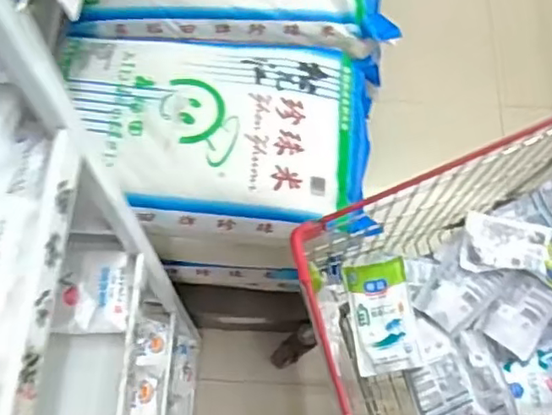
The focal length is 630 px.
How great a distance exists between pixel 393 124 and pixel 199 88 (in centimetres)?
59.2

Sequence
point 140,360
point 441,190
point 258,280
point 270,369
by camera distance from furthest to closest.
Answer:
1. point 270,369
2. point 258,280
3. point 140,360
4. point 441,190

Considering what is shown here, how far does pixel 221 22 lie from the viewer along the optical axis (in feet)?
3.849

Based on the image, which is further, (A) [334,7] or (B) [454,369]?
(A) [334,7]

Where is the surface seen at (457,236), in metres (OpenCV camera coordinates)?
(0.328, 0.053, 1.142)

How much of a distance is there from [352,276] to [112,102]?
511 mm

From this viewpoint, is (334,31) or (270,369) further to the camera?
(270,369)

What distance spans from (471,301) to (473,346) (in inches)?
2.95

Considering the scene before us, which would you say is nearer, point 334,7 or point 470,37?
point 334,7

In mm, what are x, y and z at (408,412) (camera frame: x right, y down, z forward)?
(216, 333, 1027)

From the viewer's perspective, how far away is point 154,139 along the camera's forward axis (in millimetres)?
1028

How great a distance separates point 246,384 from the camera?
144.1cm

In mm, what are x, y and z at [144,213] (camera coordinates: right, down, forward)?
(-208, 10, 995)

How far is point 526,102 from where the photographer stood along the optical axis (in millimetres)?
1755

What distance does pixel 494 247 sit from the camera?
3.509ft

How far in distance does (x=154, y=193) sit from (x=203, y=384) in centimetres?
60.0

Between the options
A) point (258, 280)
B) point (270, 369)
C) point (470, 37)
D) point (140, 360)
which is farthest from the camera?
point (470, 37)

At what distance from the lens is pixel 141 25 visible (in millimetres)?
1158

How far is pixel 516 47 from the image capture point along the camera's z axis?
1.848 m

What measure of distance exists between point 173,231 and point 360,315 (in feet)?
1.141

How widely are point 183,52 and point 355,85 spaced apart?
1.047 feet

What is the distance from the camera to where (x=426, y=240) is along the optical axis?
114.8cm

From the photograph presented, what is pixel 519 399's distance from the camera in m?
0.980
